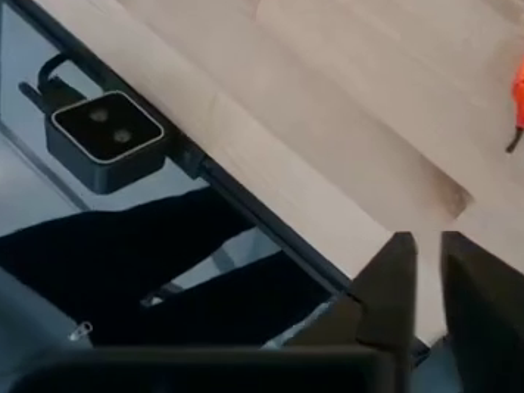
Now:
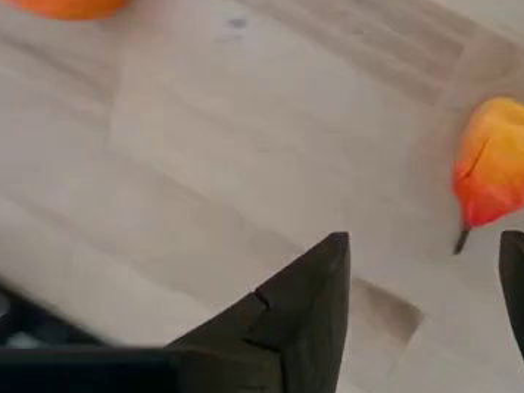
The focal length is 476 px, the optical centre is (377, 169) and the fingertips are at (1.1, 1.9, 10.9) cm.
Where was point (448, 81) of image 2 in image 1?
out of view
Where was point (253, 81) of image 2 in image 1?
out of view
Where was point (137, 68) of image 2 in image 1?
out of view
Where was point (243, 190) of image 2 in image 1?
[349, 71]
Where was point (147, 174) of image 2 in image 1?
[280, 47]
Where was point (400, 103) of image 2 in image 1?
[486, 16]
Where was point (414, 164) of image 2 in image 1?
[487, 70]
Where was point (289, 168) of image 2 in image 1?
[387, 57]
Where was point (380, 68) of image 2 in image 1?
out of view
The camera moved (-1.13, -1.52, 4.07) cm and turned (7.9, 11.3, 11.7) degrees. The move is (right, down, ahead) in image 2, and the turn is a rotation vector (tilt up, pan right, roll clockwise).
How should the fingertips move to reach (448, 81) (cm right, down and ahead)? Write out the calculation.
Same point in image 1: out of view, so can't triangulate
Estimated depth ~ 13.9 cm
Right of the camera = (x - centre x) * depth / focal length = (448 - 377) * 13.9 / 476 = 2.1 cm
Down from the camera = (y - centre y) * depth / focal length = (81 - 169) * 13.9 / 476 = -2.6 cm
Offset = (right, down, depth) - fingertips = (2.1, -2.6, 13.9) - (1.1, 1.9, 10.9) = (1.0, -4.5, 3.0) cm
If I closed now, would that point be between the fingertips? no
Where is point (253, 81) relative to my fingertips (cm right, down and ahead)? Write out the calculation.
Same point in image 1: out of view, so can't triangulate
Estimated depth ~ 15.1 cm
Right of the camera = (x - centre x) * depth / focal length = (253 - 377) * 15.1 / 476 = -3.9 cm
Down from the camera = (y - centre y) * depth / focal length = (81 - 169) * 15.1 / 476 = -2.8 cm
Offset = (right, down, depth) - fingertips = (-3.9, -2.8, 15.1) - (1.1, 1.9, 10.9) = (-5.0, -4.7, 4.2) cm
If I closed now, would that point be between the fingertips? no
